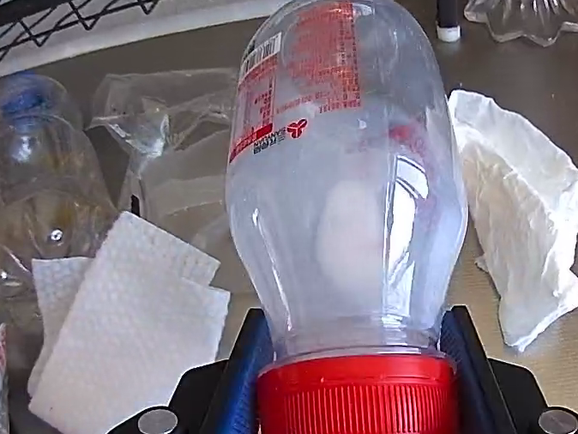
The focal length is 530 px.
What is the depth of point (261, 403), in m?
0.092
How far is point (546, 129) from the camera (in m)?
0.218
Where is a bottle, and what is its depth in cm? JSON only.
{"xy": [345, 194], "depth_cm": 9.7}
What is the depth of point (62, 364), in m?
0.150
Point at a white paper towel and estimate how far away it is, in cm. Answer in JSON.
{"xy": [531, 201], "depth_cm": 16.8}
